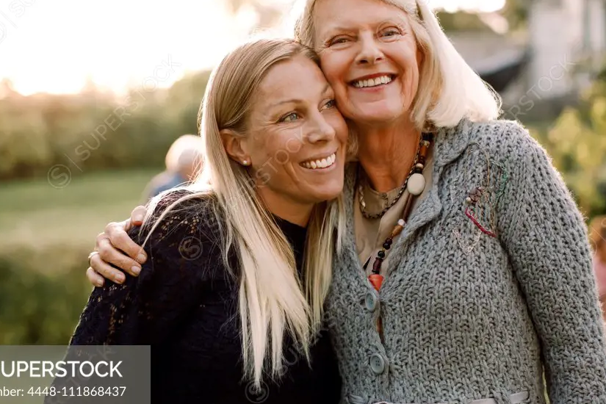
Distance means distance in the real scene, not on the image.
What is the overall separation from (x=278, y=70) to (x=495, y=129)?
0.69m

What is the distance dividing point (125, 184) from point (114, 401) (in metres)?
8.68

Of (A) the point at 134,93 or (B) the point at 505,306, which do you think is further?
(A) the point at 134,93

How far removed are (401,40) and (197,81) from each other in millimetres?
10582

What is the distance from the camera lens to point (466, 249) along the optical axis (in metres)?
2.03

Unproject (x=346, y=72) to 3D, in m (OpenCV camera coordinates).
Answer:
(0.14, -0.41, 2.32)

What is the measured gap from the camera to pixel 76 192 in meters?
9.88

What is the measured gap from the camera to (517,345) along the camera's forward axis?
2.04 meters

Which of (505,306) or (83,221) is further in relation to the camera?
(83,221)

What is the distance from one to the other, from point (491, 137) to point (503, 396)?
2.39ft

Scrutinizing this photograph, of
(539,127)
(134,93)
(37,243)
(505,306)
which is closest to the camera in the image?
(505,306)

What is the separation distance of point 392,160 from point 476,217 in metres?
0.43

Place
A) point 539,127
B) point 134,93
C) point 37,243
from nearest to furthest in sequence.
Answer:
1. point 37,243
2. point 134,93
3. point 539,127

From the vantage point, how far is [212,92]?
2.38 metres

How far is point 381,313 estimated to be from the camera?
214cm

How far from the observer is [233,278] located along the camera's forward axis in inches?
88.8

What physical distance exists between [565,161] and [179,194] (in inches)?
404

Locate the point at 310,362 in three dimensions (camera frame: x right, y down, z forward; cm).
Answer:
(2, 50, 225)

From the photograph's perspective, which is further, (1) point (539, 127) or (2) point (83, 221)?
(1) point (539, 127)

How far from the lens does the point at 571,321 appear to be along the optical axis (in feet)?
6.43

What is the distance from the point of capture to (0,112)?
8.93 metres

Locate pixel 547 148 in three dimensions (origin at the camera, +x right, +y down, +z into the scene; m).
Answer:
(3.48, -0.77, 10.34)

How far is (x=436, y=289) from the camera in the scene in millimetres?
2034
